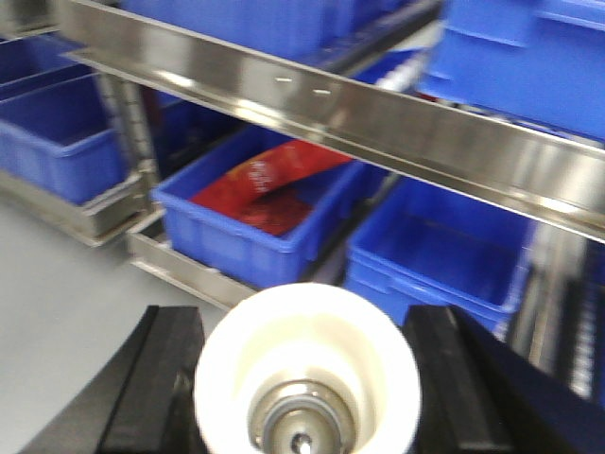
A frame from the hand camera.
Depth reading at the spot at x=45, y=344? Its depth is about 113.0 cm.
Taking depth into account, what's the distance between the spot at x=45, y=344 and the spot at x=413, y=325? It comes to 124.0 cm.
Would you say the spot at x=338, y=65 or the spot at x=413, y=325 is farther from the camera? The spot at x=338, y=65, by depth.
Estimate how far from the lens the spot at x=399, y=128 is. The camera is 59.8 cm from the spot at x=399, y=128.
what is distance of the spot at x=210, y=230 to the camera Estimated at 103.9 cm.
